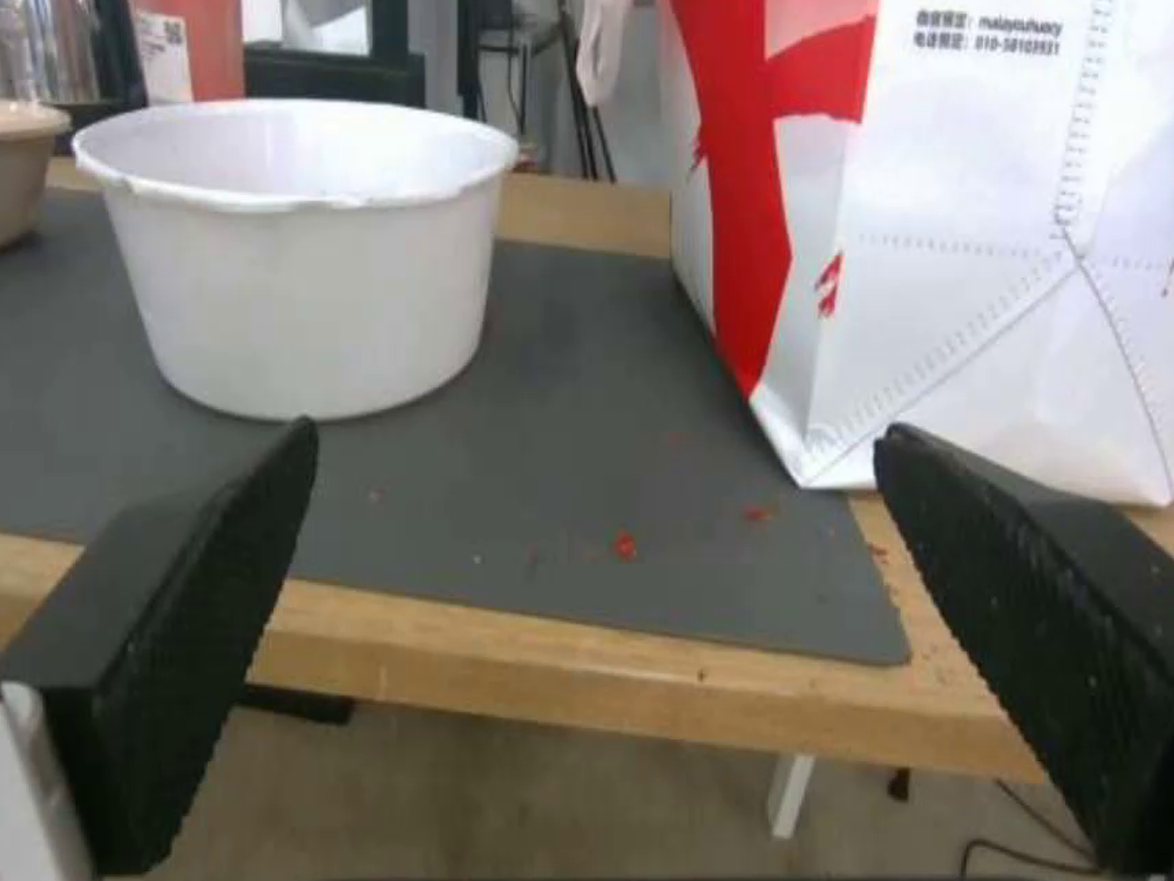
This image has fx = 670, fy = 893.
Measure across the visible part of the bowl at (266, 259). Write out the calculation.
True span ≈ 17.7 cm
Edge pixels: (124, 259), (490, 259)
Span in pixels = 490 - 124 = 366 px
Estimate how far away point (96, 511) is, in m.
0.275
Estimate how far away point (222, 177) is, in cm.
44.2
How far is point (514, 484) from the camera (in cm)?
31.3
